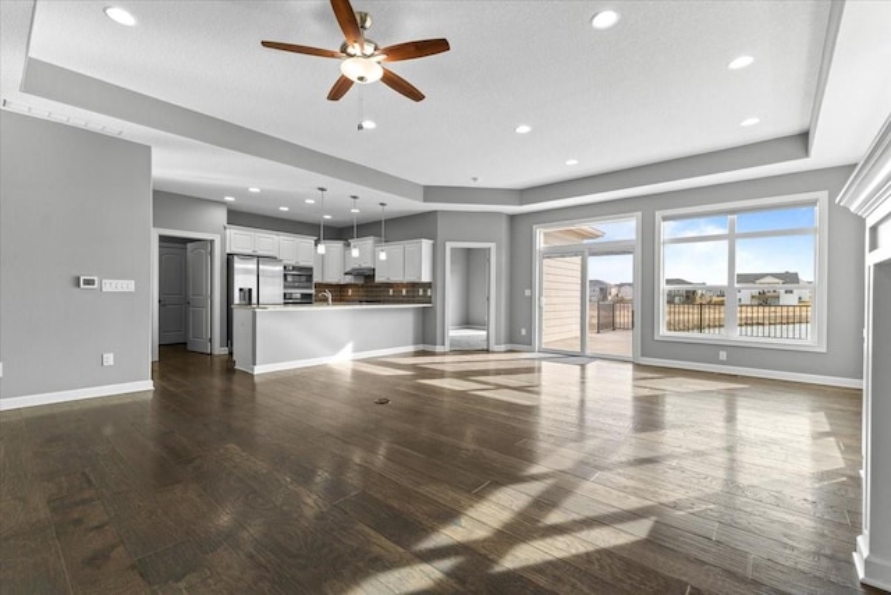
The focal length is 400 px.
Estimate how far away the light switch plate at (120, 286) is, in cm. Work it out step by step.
Opposite edges: (100, 285), (135, 286)
Actual size ≈ 37.1 cm
Apparent size = √((135 - 100)² + (286 - 285)²) = 35 px
Depth = focal length · actual size / apparent size = 400 · 37.1 / 35 = 424.0 cm
